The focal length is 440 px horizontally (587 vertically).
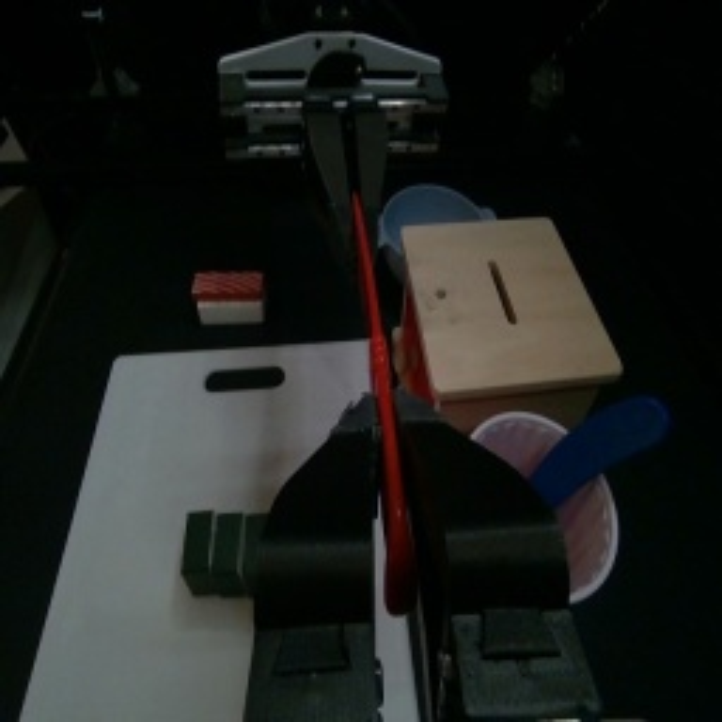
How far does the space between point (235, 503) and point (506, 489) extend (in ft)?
0.98

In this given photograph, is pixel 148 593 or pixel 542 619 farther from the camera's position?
pixel 148 593

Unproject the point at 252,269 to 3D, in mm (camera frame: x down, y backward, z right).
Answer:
(-76, -485, -123)

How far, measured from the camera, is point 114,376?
15.88 inches

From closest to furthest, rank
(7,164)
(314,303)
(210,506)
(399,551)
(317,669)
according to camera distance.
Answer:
(317,669), (399,551), (210,506), (314,303), (7,164)

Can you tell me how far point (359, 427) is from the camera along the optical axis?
0.376ft

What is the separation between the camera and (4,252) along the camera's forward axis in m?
0.48

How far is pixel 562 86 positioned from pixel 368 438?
71.1cm

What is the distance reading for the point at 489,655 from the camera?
6.8cm

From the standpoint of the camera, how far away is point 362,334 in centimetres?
44.3

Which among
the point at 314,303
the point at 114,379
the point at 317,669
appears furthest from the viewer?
the point at 314,303

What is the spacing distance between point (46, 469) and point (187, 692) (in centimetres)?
18.6

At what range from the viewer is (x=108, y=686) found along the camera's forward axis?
0.28 metres

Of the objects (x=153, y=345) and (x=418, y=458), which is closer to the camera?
(x=418, y=458)

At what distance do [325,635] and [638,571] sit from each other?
1.159ft

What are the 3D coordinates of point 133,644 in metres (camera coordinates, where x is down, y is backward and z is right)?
(0.142, -0.293, -0.155)

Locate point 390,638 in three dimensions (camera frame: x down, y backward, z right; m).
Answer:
(0.143, -0.303, 0.018)

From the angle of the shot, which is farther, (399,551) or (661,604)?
(661,604)

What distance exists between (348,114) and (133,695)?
11.88 inches

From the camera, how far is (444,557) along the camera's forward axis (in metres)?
0.07

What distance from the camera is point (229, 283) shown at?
433 mm

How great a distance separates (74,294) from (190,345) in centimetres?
14.1

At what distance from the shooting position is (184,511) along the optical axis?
13.44 inches
